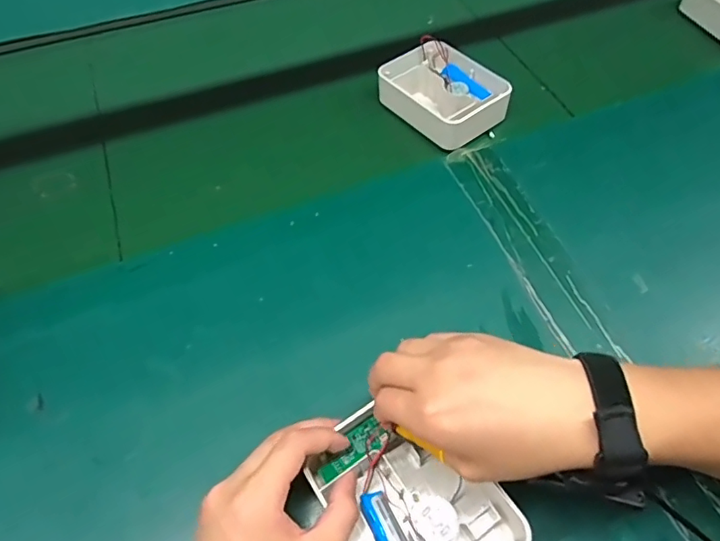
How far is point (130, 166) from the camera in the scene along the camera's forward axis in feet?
1.812

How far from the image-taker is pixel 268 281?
0.462 m

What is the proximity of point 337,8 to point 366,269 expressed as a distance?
428 millimetres

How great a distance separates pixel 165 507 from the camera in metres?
0.378

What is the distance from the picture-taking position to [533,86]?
0.602 m

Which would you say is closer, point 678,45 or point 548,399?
point 548,399

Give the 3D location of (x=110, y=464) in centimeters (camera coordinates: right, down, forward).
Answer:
(-18.3, 14.2, 40.2)

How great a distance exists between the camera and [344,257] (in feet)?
1.550

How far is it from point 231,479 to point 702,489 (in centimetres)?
32.5

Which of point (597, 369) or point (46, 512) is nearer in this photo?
point (597, 369)

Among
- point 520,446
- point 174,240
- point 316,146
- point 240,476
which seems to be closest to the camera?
point 520,446

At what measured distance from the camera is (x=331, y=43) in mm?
650

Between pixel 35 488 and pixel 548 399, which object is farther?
pixel 35 488

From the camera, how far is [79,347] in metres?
0.440

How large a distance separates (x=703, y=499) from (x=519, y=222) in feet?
0.844

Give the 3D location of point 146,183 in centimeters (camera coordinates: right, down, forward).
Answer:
(-21.9, -9.1, 54.1)

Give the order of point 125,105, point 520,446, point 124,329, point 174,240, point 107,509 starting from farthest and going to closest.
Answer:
point 125,105, point 174,240, point 124,329, point 107,509, point 520,446

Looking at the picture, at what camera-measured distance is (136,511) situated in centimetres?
37.9

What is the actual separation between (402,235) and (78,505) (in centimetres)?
32.5

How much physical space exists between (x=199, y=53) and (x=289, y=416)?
18.85 inches

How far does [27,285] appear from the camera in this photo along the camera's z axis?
476 millimetres

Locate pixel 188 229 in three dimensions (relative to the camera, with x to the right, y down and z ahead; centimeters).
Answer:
(-16.5, -4.0, 50.7)
